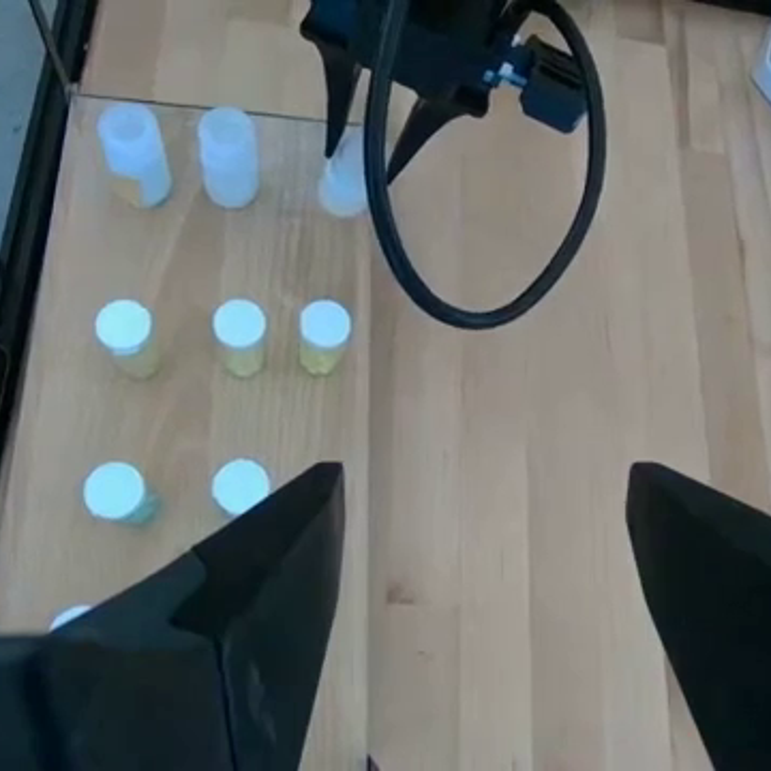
Suppose the camera sits at the origin with axes x forward, y left, z up. Where, in centimeters, is the small medicine bottle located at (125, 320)? 34.7, 14.3, 3.2
